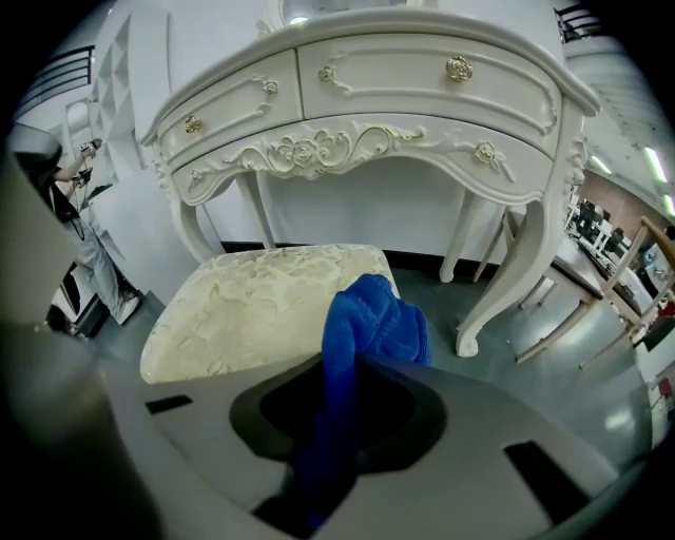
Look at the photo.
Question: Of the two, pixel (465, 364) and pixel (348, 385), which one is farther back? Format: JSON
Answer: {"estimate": "pixel (465, 364)"}

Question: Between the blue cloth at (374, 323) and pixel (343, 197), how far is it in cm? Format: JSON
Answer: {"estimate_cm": 67.1}

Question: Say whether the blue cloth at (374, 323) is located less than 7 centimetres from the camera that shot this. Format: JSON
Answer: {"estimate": false}

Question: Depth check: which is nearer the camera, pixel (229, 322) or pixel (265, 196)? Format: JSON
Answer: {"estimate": "pixel (229, 322)"}

